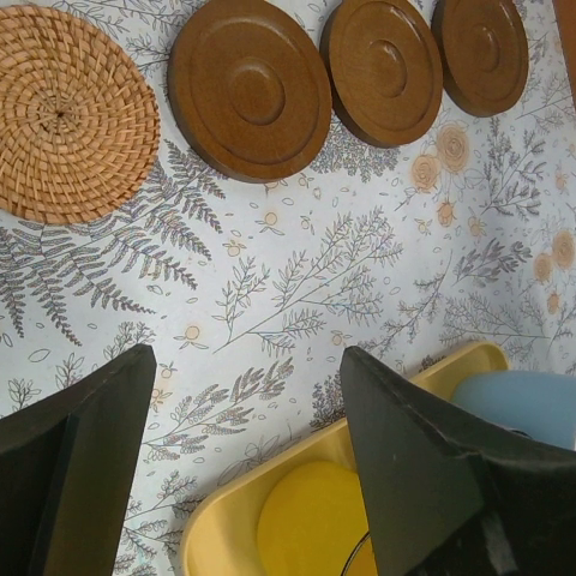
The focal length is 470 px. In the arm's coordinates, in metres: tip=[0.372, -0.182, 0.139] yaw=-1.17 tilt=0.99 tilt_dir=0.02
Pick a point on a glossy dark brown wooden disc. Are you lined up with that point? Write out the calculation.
Glossy dark brown wooden disc: at (250, 93)
Spot straight below the gripper: (136, 330)
Offset right in the picture ~ 0.065 m
Offset up in the picture ~ 0.144 m
Picture right, in the arm's axes = (cos(yaw), sin(yaw)) = (cos(-1.17), sin(-1.17)) = (0.390, -0.921)
Picture up, in the arm's axes = (-sin(yaw), cos(yaw)) = (0.921, 0.390)
Move = offset right * picture right + offset up * picture up = 0.065 * (0.390, -0.921) + 0.144 * (0.921, 0.390) = (0.158, -0.004) m
Target = tip + move = (0.372, -0.182) + (0.158, -0.004) = (0.530, -0.186) m
Length of the move = sqrt(0.158**2 + (-0.004)**2) = 0.158 m
Lined up (within 0.02 m)? 0.158 >= 0.02, so no
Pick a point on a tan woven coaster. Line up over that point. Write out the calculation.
Tan woven coaster: at (45, 113)
Spot straight below the gripper: (136, 330)
Offset right in the picture ~ -0.049 m
Offset up in the picture ~ 0.109 m
Picture right, in the arm's axes = (cos(yaw), sin(yaw)) = (cos(-1.17), sin(-1.17)) = (0.390, -0.921)
Picture up, in the arm's axes = (-sin(yaw), cos(yaw)) = (0.921, 0.390)
Move = offset right * picture right + offset up * picture up = -0.049 * (0.390, -0.921) + 0.109 * (0.921, 0.390) = (0.081, 0.088) m
Target = tip + move = (0.372, -0.182) + (0.081, 0.088) = (0.453, -0.094) m
Length of the move = sqrt(0.081**2 + 0.088**2) = 0.120 m
Lined up before moving (within 0.02 m)? 0.120 >= 0.02, so no
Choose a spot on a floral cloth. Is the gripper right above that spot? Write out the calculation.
Floral cloth: at (490, 228)
Spot straight below the gripper: (136, 330)
Offset right in the picture ~ 0.305 m
Offset up in the picture ~ 0.081 m
Picture right, in the arm's axes = (cos(yaw), sin(yaw)) = (cos(-1.17), sin(-1.17)) = (0.390, -0.921)
Picture up, in the arm's axes = (-sin(yaw), cos(yaw)) = (0.921, 0.390)
Move = offset right * picture right + offset up * picture up = 0.305 * (0.390, -0.921) + 0.081 * (0.921, 0.390) = (0.194, -0.249) m
Target = tip + move = (0.372, -0.182) + (0.194, -0.249) = (0.566, -0.431) m
Length of the move = sqrt(0.194**2 + (-0.249)**2) = 0.316 m
Lined up (within 0.02 m)? 0.316 >= 0.02, so no
